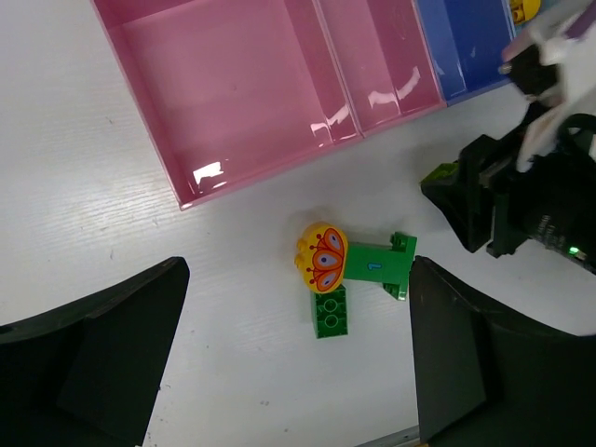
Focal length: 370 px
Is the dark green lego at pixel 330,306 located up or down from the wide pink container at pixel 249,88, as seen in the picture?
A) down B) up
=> A
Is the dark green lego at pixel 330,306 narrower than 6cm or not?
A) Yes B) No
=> A
